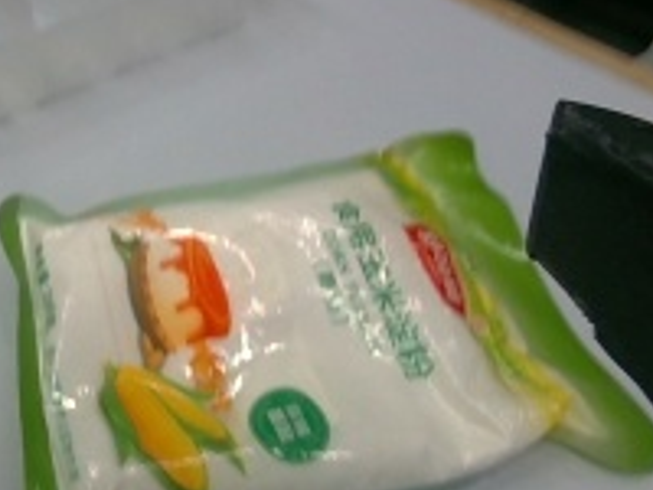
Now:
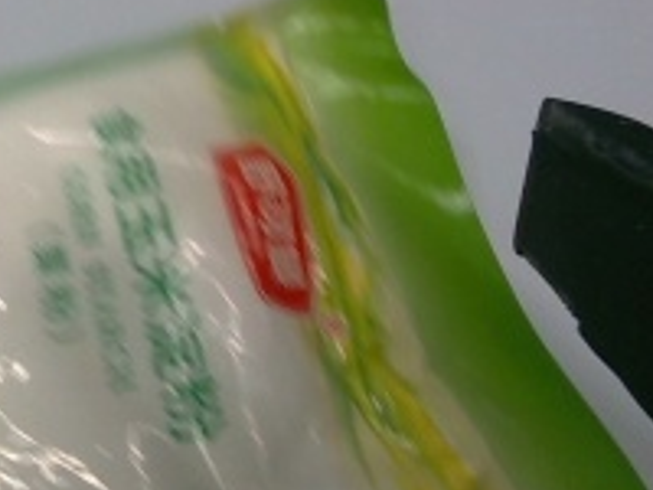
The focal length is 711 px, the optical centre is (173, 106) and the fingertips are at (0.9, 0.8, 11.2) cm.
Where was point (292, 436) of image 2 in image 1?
[470, 375]
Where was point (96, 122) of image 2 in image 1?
[338, 207]
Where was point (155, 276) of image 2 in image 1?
[382, 291]
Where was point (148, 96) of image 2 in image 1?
[357, 194]
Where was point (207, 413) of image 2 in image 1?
[423, 364]
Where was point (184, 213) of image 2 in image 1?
[393, 259]
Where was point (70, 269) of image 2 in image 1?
[337, 286]
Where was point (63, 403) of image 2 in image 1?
[346, 357]
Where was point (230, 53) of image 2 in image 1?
[390, 171]
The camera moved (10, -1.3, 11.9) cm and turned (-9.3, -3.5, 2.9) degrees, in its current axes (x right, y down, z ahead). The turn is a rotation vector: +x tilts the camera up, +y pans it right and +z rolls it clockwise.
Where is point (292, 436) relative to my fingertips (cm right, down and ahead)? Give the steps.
Same point in image 1: (470, 375)
Lens distortion: small
Without the rotation = (470, 375) rotated by (9.3, 3.5, -2.9) degrees = (518, 239)
Shift in x = 518 - 292 = 226 px
Pixels from centre = 518 - 173 = 345 px
Depth = (focal length * move right - pixels from centre * move ahead) / shift = (711 * 10 - 345 * 11.9) / 226 = (7110 - 4105.5) / 226 = 3004.5 / 226 = 13.3 cm
Right of the camera = (x - centre x) * depth / focal length = (292 - 173) * 13.3 / 711 = 2.2 cm
Down from the camera = (y - centre y) * depth / focal length = (436 - 106) * 13.3 / 711 = 6.2 cm
From the fingertips = (right, down, depth) - fingertips = (2.2, 6.2, 13.3) - (0.9, 0.8, 11.2) = (1.3, 5.4, 2.1) cm
Between the fingers? no
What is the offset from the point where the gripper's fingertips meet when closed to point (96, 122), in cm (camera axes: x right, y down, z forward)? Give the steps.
Same point in image 1: (338, 207)
Lens distortion: small
Without the rotation = (338, 207) rotated by (9.3, 3.5, -2.9) degrees = (385, 82)
Shift in x = 385 - 96 = 289 px
Pixels from centre = 385 - 173 = 212 px
Depth = (focal length * move right - pixels from centre * move ahead) / shift = (711 * 10 - 212 * 11.9) / 289 = (7110 - 2522.8) / 289 = 4587.2 / 289 = 15.9 cm
Right of the camera = (x - centre x) * depth / focal length = (96 - 173) * 15.9 / 711 = -1.7 cm
Down from the camera = (y - centre y) * depth / focal length = (122 - 106) * 15.9 / 711 = 0.4 cm
From the fingertips = (right, down, depth) - fingertips = (-1.7, 0.4, 15.9) - (0.9, 0.8, 11.2) = (-2.6, -0.4, 4.7) cm
Between the fingers? no
